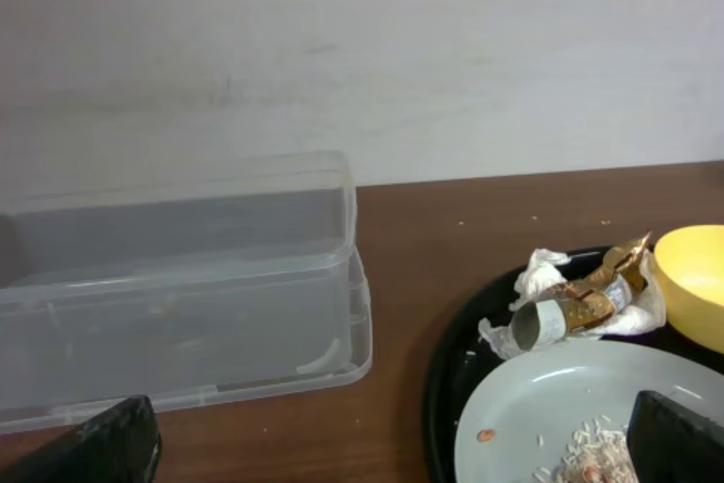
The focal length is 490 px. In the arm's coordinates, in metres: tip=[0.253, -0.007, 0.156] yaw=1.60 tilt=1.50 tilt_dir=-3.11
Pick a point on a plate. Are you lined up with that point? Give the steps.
Plate: pixel (574, 412)
Where the gripper would land if lowered vertically: below the image
Gap right in the image ≈ 0.100 m
Gap up in the image ≈ 0.138 m
Image right, in the arm's axes = (cos(yaw), sin(yaw)) = (cos(1.60), sin(1.60)) = (-0.029, 1.000)
Image up, in the arm's axes = (-sin(yaw), cos(yaw)) = (-1.000, -0.029)
Move = gap right × image right + gap up × image up = 0.100 × (-0.029, 1.000) + 0.138 × (-1.000, -0.029) = (-0.141, 0.096) m
Target = tip + move = (0.253, -0.007) + (-0.141, 0.096) = (0.112, 0.089) m
Length of the move = √((-0.141)² + 0.096²) = 0.171 m
Lined up (within 0.02 m)? 0.171 ≥ 0.02, so no
